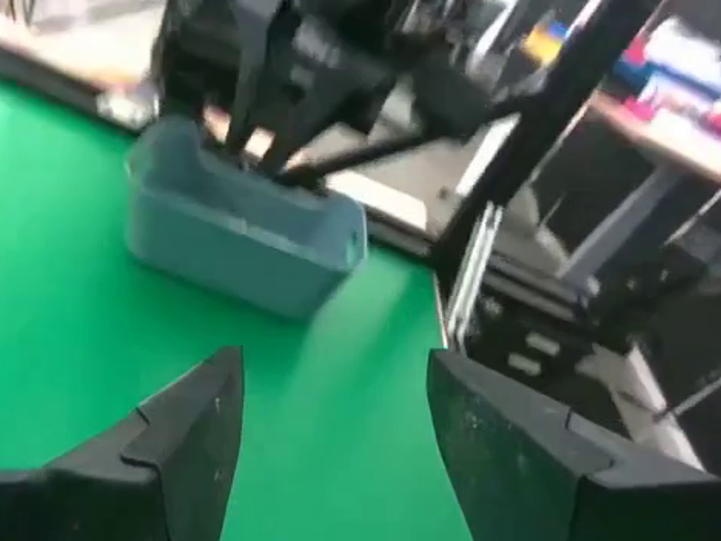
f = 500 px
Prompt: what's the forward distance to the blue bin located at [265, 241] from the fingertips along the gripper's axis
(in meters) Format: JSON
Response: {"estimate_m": 0.271}

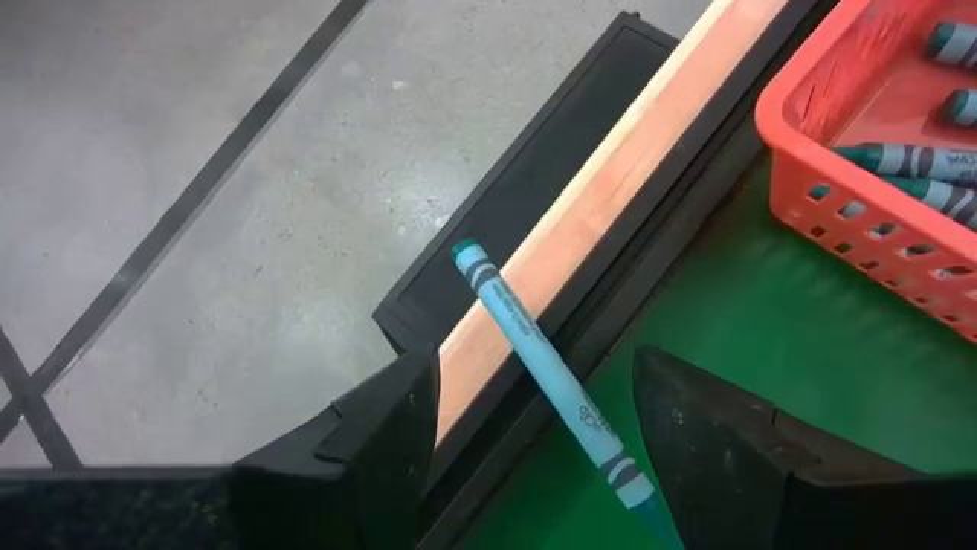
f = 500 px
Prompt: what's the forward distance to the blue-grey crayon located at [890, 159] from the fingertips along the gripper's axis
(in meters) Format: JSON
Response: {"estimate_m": 0.035}

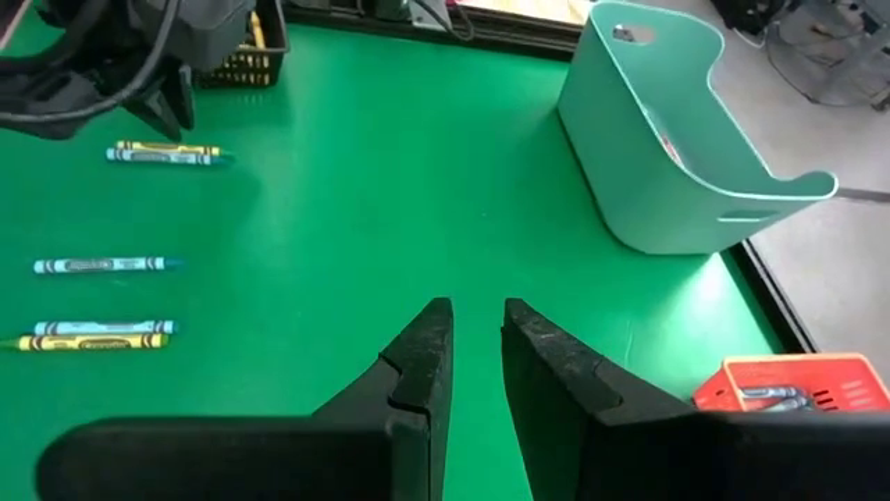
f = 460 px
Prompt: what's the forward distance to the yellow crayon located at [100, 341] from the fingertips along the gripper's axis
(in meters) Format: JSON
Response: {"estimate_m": 0.152}

